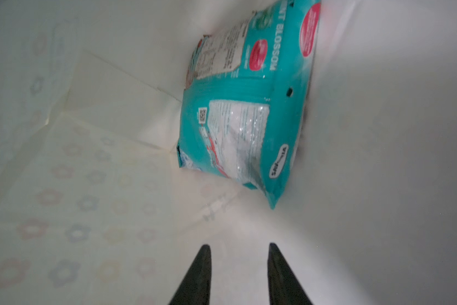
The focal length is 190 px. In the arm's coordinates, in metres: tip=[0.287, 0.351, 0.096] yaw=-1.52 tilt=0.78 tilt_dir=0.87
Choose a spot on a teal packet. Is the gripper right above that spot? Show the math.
Teal packet: at (249, 69)
Going straight down, the gripper lands at: (289, 212)
Error right in the picture ≈ -0.010 m
Error up in the picture ≈ 0.103 m
Picture right, in the arm's axes = (cos(yaw), sin(yaw)) = (cos(-1.52), sin(-1.52)) = (0.051, -0.999)
Picture up, in the arm's axes = (-sin(yaw), cos(yaw)) = (0.999, 0.051)
Move = error right × picture right + error up × picture up = -0.010 × (0.051, -0.999) + 0.103 × (0.999, 0.051) = (0.102, 0.015) m
New position = tip + move = (0.287, 0.351) + (0.102, 0.015) = (0.389, 0.366) m
Length of the move = √(0.102² + 0.015²) = 0.103 m
Lined up (within 0.02 m)? 0.103 ≥ 0.02, so no
